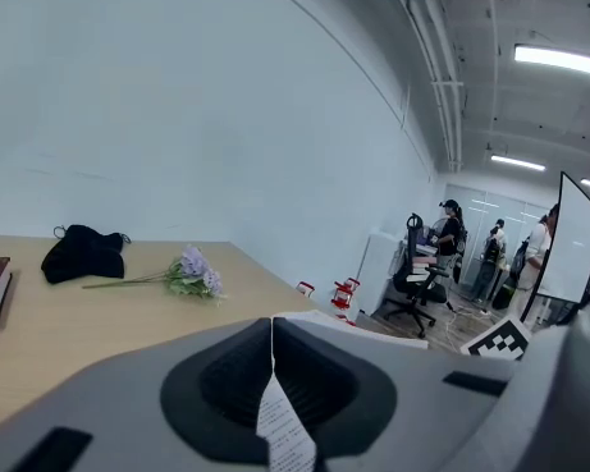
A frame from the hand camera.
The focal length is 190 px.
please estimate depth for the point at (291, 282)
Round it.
125 centimetres
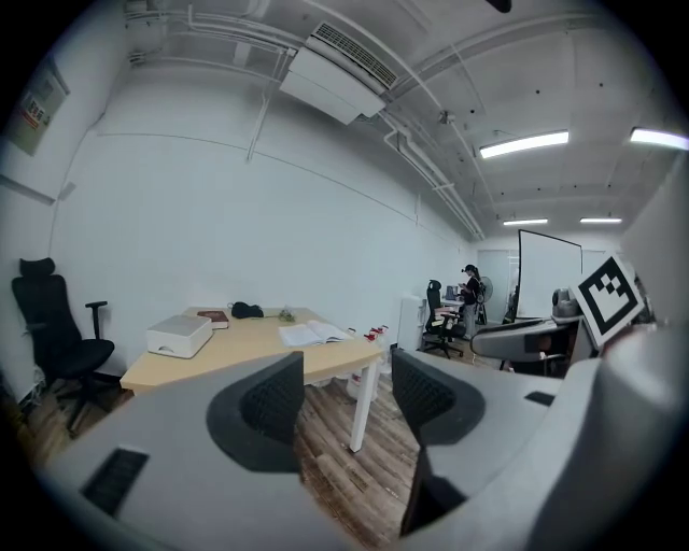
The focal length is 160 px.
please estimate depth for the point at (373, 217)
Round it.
204 centimetres
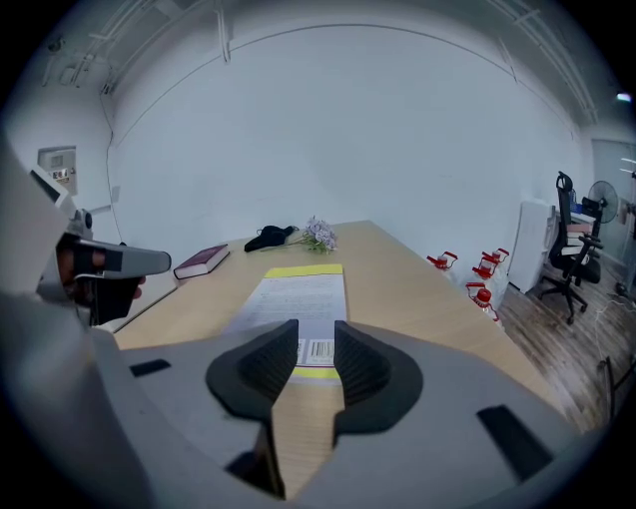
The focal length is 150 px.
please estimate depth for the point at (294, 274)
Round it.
35 centimetres
